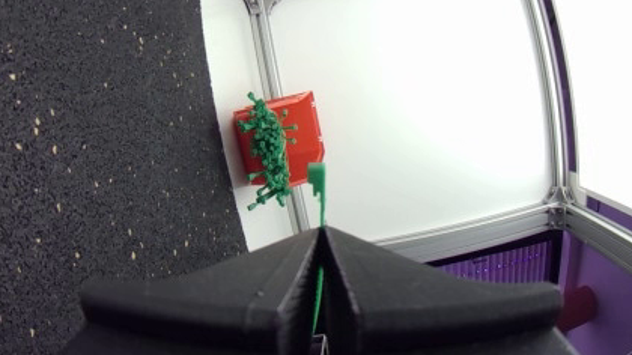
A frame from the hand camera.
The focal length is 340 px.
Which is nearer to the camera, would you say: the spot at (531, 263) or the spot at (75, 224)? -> the spot at (75, 224)
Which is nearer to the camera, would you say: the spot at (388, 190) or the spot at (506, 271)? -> the spot at (388, 190)
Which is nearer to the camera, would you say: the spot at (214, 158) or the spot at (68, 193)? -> the spot at (68, 193)
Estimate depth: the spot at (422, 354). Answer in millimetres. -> 38 millimeters
